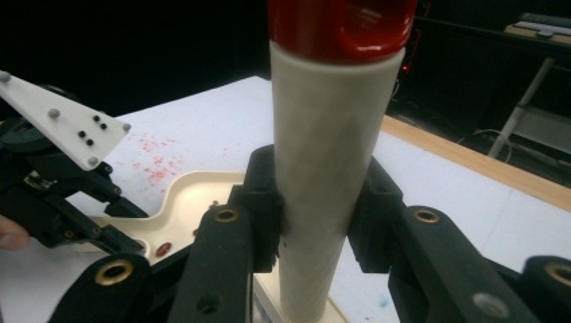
I'm trying to tell which is farther from the camera, the spot at pixel x=400, y=195 or the spot at pixel x=377, y=158.
1. the spot at pixel x=400, y=195
2. the spot at pixel x=377, y=158
Answer: 2
The spot at pixel x=533, y=112 — depth?
1. 1.32 meters
2. 0.69 meters
Answer: 1
How much further from the lens than the spot at pixel x=524, y=94 is the spot at pixel x=446, y=65?
1. 0.33 meters
2. 0.19 meters
Answer: 1
